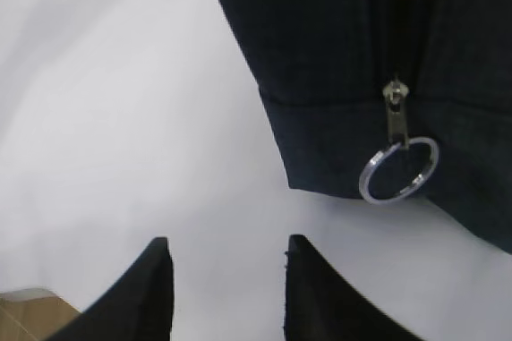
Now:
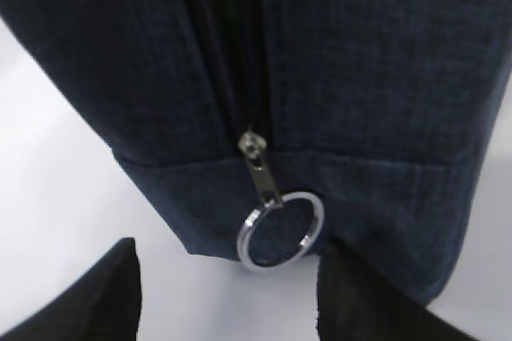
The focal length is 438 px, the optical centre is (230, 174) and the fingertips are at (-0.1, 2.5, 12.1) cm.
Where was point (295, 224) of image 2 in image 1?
[407, 166]
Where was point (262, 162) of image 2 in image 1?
[401, 108]
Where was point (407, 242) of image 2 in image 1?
[508, 196]
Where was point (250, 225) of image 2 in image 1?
[374, 163]
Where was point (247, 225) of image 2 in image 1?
[372, 162]
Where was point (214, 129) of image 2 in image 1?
[363, 75]
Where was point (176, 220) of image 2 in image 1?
[298, 156]
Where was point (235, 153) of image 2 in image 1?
[377, 98]
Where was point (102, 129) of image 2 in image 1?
[260, 71]
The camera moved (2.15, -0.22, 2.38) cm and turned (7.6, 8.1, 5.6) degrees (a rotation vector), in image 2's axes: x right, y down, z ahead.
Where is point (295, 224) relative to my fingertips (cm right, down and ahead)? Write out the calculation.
Same point in image 1: (407, 166)
Lens distortion: small
Without the rotation = (407, 166) rotated by (-7.6, -8.1, -5.6) degrees = (340, 210)
Shift in x = 340 - 295 = 45 px
Pixels from centre = 340 - 230 = 110 px
Depth = (focal length × move right - pixels from centre × move ahead) / shift = (438 × 2.15 - 110 × 2.38) / 45 = (941.7 - 261.8) / 45 = 679.9 / 45 = 15.1 cm
Right of the camera = (x - centre x) × depth / focal length = (295 - 230) × 15.1 / 438 = 2.2 cm
Down from the camera = (y - centre y) × depth / focal length = (224 - 174) × 15.1 / 438 = 1.7 cm
From the fingertips = (right, down, depth) - fingertips = (2.2, 1.7, 15.1) - (-0.1, 2.5, 12.1) = (2.3, -0.8, 3.0) cm
If I closed now, would that point be between the fingertips? no
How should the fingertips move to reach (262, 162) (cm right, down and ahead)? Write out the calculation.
Same point in image 1: (401, 108)
Lens distortion: small
Without the rotation = (401, 108) rotated by (-7.6, -8.1, -5.6) degrees = (327, 156)
Shift in x = 327 - 262 = 65 px
Pixels from centre = 327 - 230 = 97 px
Depth = (focal length × move right - pixels from centre × move ahead) / shift = (438 × 2.15 - 97 × 2.38) / 65 = (941.7 - 230.86) / 65 = 710.84 / 65 = 10.9 cm
Right of the camera = (x - centre x) × depth / focal length = (262 - 230) × 10.9 / 438 = 0.8 cm
Down from the camera = (y - centre y) × depth / focal length = (162 - 174) × 10.9 / 438 = -0.3 cm
From the fingertips = (right, down, depth) - fingertips = (0.8, -0.3, 10.9) - (-0.1, 2.5, 12.1) = (0.9, -2.8, -1.2) cm
If I closed now, would that point be between the fingertips? no
